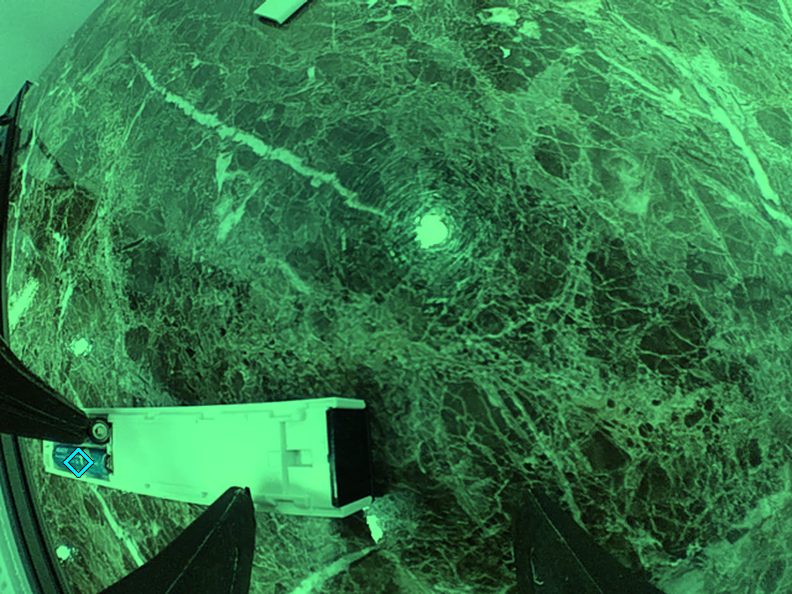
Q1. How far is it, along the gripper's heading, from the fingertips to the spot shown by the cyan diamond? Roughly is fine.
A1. Ignoring sideways offset, the spot shown by the cyan diamond is ahead of the fingertips along the gripper's axis by 2cm.

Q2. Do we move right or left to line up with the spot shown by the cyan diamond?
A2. Horizontally, the spot shown by the cyan diamond is offset from the gripper to the left.

